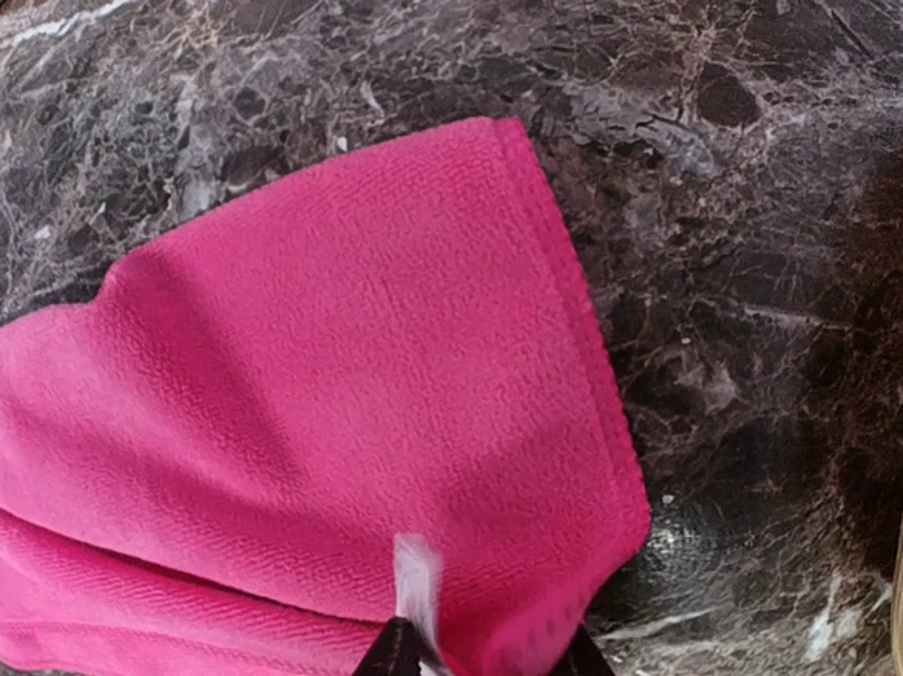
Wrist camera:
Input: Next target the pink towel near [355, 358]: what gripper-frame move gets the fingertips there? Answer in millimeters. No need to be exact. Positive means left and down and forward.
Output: 26, -43, 37
